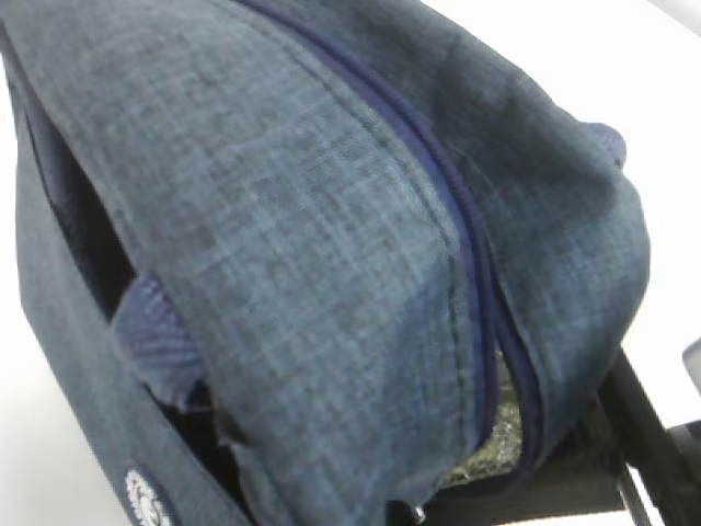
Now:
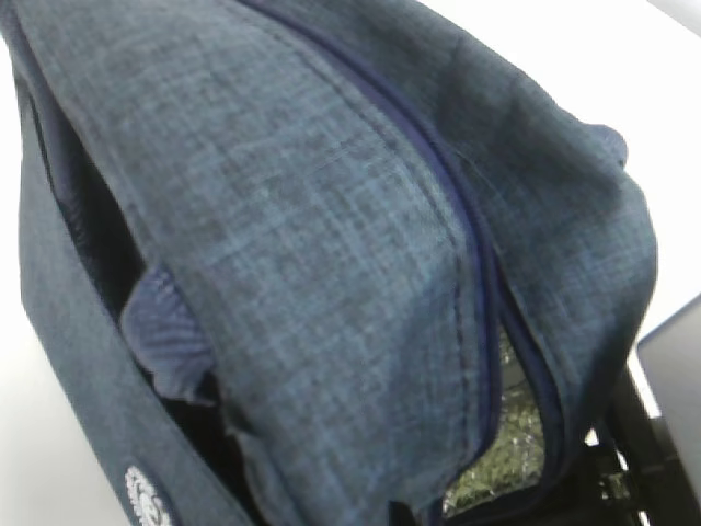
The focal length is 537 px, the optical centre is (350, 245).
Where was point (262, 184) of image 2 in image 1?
[251, 187]
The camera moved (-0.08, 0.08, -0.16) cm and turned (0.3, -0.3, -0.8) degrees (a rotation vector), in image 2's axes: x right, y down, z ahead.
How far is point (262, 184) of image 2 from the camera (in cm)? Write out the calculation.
Same point in image 1: (251, 187)
Lens distortion: small
Corrected for the turn = (251, 187) rotated by (-0.3, 0.3, 0.8) degrees = (255, 189)
Disparity in x = 255 - 262 = -7 px, too small to triangulate
Estimated depth ≈ 7.1 cm
